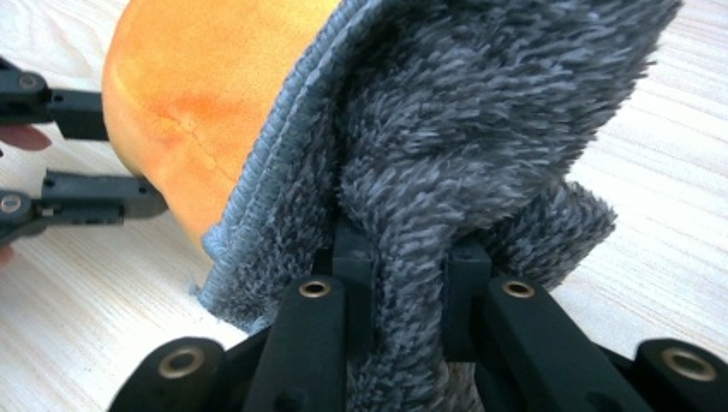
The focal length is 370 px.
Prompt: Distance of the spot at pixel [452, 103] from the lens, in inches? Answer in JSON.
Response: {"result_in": 2.7}

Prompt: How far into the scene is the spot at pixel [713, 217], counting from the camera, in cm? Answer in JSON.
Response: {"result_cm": 16.2}

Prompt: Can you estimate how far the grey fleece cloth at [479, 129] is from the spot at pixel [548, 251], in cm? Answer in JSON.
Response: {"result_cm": 3.6}

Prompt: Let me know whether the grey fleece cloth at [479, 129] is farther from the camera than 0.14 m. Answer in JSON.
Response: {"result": false}

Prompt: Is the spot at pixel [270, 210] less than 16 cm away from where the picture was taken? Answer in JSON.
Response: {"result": true}

